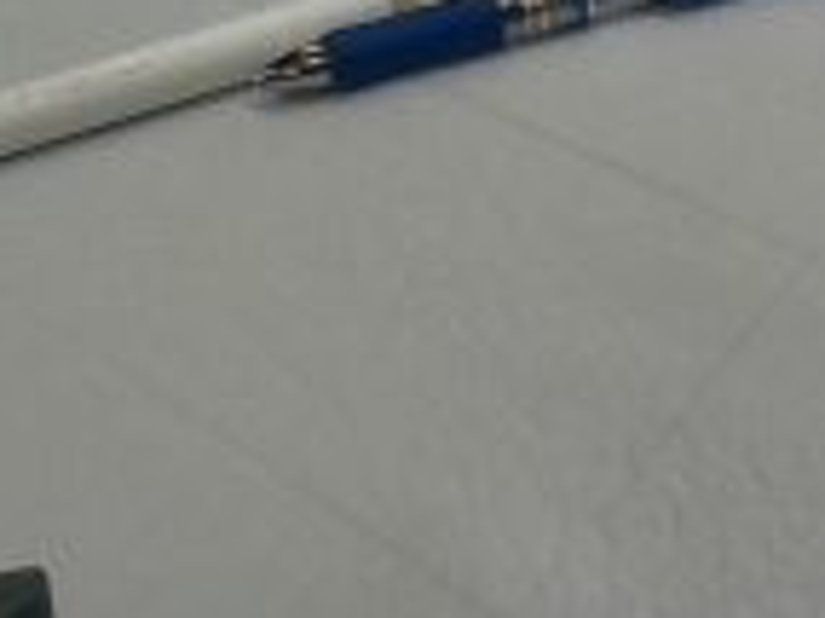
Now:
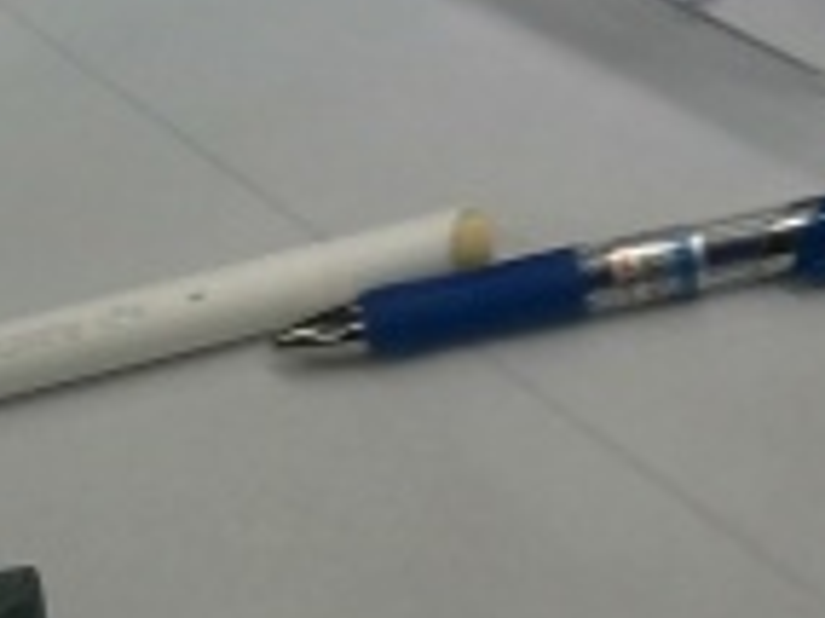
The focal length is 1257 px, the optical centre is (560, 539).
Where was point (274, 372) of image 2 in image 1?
[254, 109]
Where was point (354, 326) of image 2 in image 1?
[318, 61]
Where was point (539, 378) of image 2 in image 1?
[470, 91]
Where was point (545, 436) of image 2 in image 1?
[479, 127]
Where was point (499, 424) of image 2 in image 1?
[442, 123]
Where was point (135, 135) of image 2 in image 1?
out of view
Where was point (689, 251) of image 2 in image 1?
out of view
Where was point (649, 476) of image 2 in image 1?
[563, 144]
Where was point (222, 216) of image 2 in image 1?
[198, 10]
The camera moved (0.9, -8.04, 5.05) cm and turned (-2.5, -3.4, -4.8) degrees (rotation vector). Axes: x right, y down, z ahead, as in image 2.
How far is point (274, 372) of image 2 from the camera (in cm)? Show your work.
Match in image 1: (254, 109)
Lens distortion: small
With the camera's turn undone = (254, 109) rotated by (2.5, 3.4, 4.8) degrees = (367, 31)
Disparity in y = 31 − 372 = -341 px
Pixels from centre = 31 − 539 = -508 px
Depth = (focal length × move down − pixels from centre × move ahead) ÷ disparity = (1257 × (-8.04) − (-508) × 5.05) ÷ (-341) = (-10106.28 − (-2565.4)) ÷ (-341) = -7540.88 ÷ (-341) = 22.1 cm
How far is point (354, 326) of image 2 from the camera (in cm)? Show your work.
Match in image 1: (318, 61)
Lens distortion: small
With the camera's turn undone = (318, 61) rotated by (2.5, 3.4, 4.8) degrees = (434, -14)
Disparity in y = -14 − 326 = -340 px
Pixels from centre = -14 − 539 = -553 px
Depth = (focal length × move down − pixels from centre × move ahead) ÷ disparity = (1257 × (-8.04) − (-553) × 5.05) ÷ (-340) = (-10106.28 − (-2792.65)) ÷ (-340) = -7313.63 ÷ (-340) = 21.5 cm
